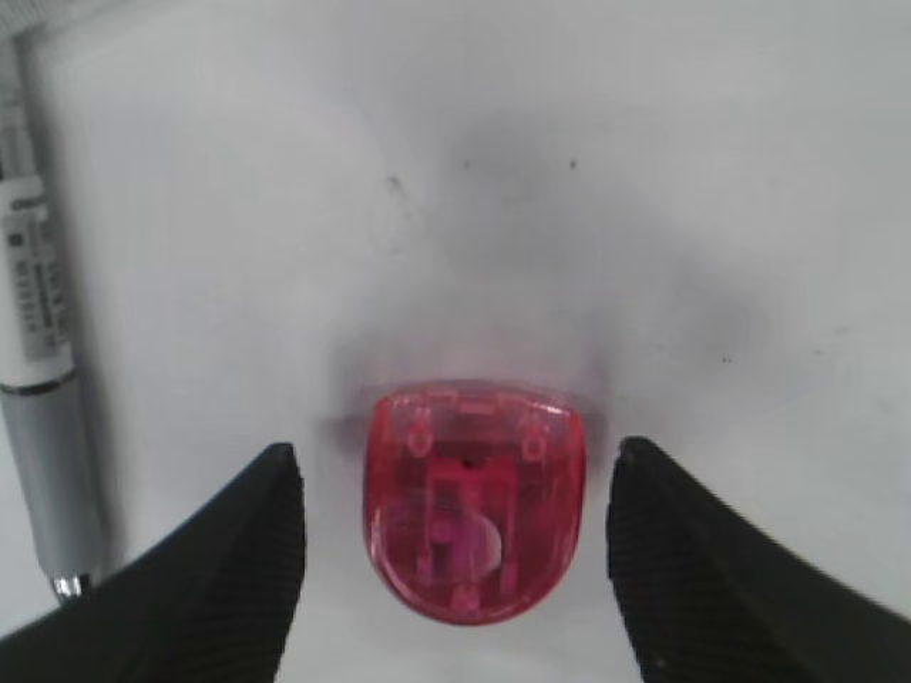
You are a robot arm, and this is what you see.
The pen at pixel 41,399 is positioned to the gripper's left.
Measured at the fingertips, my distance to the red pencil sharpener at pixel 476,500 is 0.9 centimeters.
